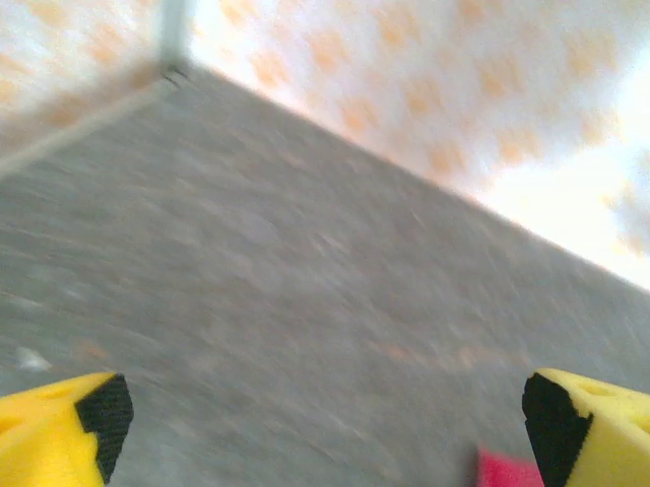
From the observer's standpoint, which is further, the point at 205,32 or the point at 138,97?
the point at 205,32

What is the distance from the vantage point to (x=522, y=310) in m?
0.456

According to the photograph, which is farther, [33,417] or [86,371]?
[86,371]

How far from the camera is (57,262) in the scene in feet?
1.013

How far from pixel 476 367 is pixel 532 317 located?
0.128m

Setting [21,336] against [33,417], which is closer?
[33,417]

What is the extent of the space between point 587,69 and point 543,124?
0.239 ft

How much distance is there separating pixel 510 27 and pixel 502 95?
0.077m

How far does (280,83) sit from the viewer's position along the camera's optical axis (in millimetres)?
586

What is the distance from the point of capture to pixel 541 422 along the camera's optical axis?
86 millimetres

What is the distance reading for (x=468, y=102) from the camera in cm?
52.1

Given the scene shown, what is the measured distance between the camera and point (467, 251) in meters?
0.500

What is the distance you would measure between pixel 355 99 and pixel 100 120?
32.7cm

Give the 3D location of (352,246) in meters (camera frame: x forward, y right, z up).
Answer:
(0.435, 0.036, -0.002)

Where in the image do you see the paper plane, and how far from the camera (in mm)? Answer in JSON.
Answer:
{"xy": [507, 473], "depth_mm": 296}

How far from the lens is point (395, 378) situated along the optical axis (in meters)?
0.339

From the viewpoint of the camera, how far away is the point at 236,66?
0.591m

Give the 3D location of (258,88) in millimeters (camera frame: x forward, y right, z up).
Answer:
(599, -93, 235)
